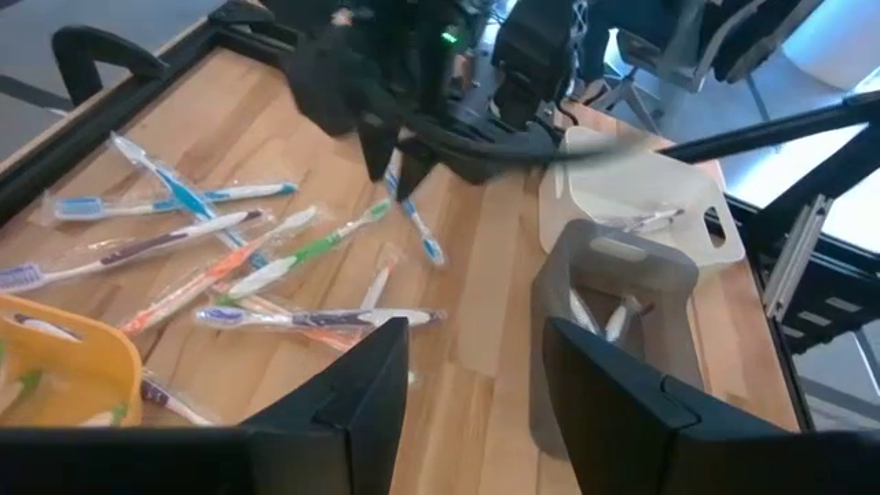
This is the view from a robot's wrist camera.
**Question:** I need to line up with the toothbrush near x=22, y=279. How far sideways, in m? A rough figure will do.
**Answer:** Something like 0.31 metres to the left.

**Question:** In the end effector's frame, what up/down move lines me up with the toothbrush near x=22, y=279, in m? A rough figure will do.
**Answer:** It's 0.07 metres down in the gripper's frame.

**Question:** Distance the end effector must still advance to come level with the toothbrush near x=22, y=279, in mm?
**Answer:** 191 millimetres more.

